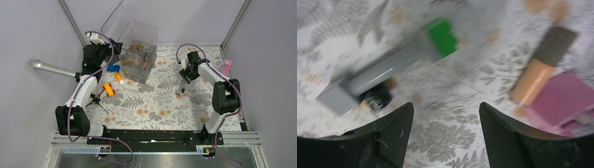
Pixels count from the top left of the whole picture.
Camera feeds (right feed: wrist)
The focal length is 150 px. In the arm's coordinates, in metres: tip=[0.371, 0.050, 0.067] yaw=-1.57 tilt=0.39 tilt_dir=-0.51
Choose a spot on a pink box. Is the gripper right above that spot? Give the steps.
Pink box: at (563, 98)
Where the gripper would land: (437, 75)
Error right in the picture: about 0.180 m
Error up in the picture: about -0.038 m
Picture right, in the arm's axes = (cos(yaw), sin(yaw)) = (cos(-1.57), sin(-1.57)) = (0.001, -1.000)
Picture up, in the arm's axes = (-sin(yaw), cos(yaw)) = (1.000, 0.001)
Move = error right * picture right + error up * picture up = 0.180 * (0.001, -1.000) + (-0.038) * (1.000, 0.001) = (-0.038, -0.180) m
Target = tip + move = (0.371, 0.050) + (-0.038, -0.180) = (0.333, -0.130) m
Distance to move = sqrt((-0.038)^2 + (-0.180)^2) = 0.184 m
Lined up (within 0.02 m)? 0.184 >= 0.02, so no
